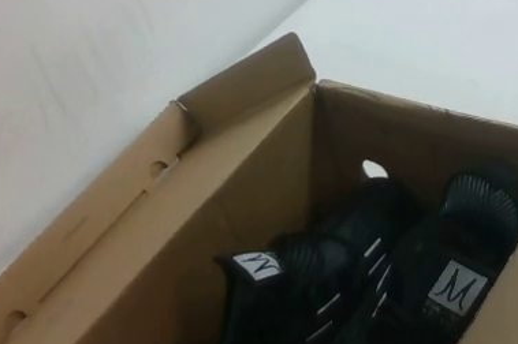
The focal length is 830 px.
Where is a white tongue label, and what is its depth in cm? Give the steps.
Pixel: (461, 285)
Edge pixels: (446, 307), (469, 269)
Size in the image = sqrt((469 - 446)^2 + (307 - 269)^2) = 44 px
Actual size: about 2.7 cm
Distance from the camera = focal length * actual size / size in the image = 830 * 2.7 / 44 = 50.9 cm
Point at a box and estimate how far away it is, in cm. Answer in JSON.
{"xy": [93, 331], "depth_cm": 53.1}
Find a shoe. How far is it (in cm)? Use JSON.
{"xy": [297, 292], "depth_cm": 55.6}
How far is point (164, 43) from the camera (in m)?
0.847
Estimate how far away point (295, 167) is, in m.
0.657
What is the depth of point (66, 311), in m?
0.604
